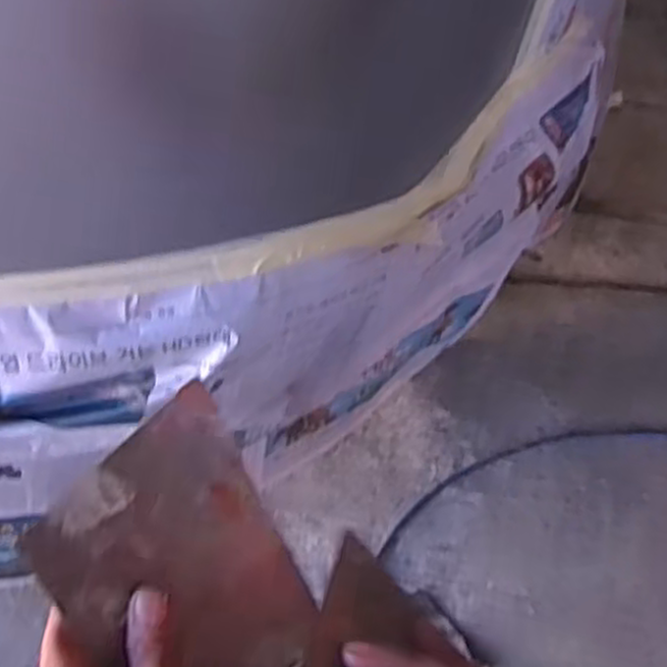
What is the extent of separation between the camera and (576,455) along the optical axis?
108.2cm

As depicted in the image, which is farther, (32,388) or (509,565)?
(509,565)

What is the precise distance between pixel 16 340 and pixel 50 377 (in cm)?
2.9

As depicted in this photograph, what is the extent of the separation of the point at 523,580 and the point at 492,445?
197mm

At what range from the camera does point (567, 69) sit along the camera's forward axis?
0.768 m

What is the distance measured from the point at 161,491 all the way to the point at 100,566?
39 mm

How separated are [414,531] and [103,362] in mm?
625

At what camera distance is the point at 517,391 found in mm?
1140

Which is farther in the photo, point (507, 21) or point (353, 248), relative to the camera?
point (507, 21)

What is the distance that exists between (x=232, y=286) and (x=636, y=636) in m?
0.744

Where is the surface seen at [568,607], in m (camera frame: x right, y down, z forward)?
(0.284, 0.332, 0.949)

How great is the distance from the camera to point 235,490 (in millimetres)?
356

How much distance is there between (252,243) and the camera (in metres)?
0.474

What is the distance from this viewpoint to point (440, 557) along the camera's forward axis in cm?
99.1

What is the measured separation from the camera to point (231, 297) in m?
0.479

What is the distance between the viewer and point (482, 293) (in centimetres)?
106.3

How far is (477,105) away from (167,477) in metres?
0.436

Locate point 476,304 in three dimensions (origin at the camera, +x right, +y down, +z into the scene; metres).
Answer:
(0.188, -0.035, 1.075)

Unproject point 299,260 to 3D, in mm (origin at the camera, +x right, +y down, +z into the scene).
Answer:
(-20, -43, 491)

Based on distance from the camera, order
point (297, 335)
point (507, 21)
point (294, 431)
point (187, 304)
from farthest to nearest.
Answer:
point (294, 431) > point (507, 21) > point (297, 335) > point (187, 304)

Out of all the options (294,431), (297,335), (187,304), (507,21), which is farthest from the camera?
(294,431)

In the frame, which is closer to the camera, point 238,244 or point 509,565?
point 238,244

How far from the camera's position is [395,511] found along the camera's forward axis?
1018 mm
